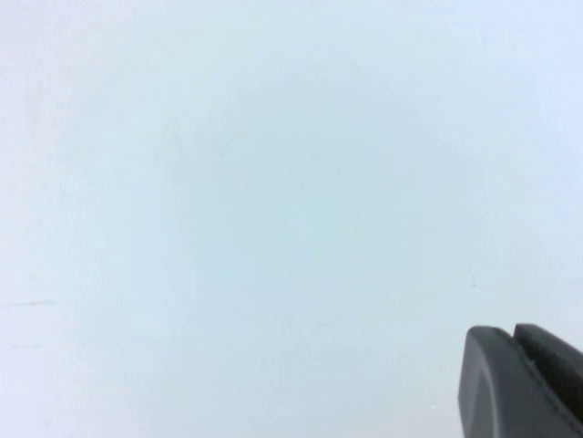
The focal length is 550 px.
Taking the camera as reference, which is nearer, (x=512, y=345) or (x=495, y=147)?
(x=512, y=345)

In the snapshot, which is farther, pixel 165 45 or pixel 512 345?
pixel 165 45

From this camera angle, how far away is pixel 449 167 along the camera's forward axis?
13.83 inches

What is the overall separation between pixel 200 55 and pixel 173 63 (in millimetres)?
19

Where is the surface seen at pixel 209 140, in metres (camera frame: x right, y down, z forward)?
(-0.051, -0.056, 0.358)

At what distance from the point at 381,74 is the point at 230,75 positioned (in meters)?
0.10

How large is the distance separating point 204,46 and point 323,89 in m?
0.08

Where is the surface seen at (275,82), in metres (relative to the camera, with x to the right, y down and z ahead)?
(-0.008, -0.094, 0.358)

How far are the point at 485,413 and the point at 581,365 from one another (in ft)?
0.06

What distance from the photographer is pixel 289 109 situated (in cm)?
35.7

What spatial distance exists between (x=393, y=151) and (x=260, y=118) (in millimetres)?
89

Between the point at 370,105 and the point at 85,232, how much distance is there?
0.20 m

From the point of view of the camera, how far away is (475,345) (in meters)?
0.11

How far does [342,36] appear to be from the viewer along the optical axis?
1.176ft

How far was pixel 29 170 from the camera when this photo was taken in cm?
36.3

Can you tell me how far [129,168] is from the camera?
0.36m

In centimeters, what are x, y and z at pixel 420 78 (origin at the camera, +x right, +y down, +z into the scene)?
(8.5, -9.5, 35.5)

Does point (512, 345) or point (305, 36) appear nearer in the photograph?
point (512, 345)

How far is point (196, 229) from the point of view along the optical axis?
356mm

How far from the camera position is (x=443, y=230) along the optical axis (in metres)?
0.35

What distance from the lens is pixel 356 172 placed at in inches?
13.91
